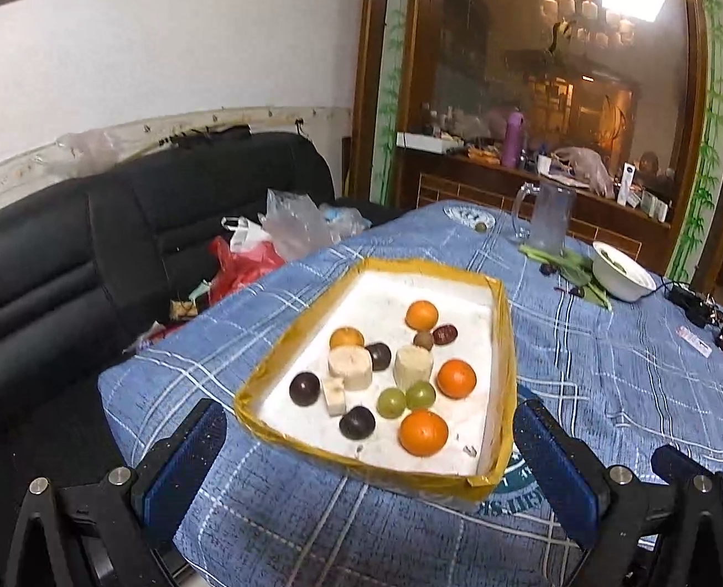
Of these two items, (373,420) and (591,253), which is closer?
(373,420)

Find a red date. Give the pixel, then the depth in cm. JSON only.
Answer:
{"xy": [445, 334], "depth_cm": 34.8}

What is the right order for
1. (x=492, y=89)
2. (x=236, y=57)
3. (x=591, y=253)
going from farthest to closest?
1. (x=492, y=89)
2. (x=236, y=57)
3. (x=591, y=253)

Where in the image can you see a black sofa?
[67,261]

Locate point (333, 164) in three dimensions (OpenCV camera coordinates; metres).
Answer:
(-0.157, -0.711, 1.776)

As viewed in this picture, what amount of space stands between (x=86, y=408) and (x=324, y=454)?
2.486 feet

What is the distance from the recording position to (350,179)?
1.681 meters

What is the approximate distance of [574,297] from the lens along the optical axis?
16.86 inches

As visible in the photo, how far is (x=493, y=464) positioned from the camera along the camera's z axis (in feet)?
0.622

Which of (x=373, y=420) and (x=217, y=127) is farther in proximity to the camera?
(x=217, y=127)

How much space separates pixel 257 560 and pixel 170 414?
0.130 metres

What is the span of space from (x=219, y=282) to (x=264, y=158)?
0.643m

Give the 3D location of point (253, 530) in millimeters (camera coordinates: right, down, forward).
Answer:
(-67, 144, 163)

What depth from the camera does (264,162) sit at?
1.161 metres

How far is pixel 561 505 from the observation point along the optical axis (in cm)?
6.3

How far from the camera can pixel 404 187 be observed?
1483 millimetres

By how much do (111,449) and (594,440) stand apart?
799mm

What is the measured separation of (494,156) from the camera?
1.200m

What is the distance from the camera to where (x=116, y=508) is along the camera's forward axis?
4.7 cm
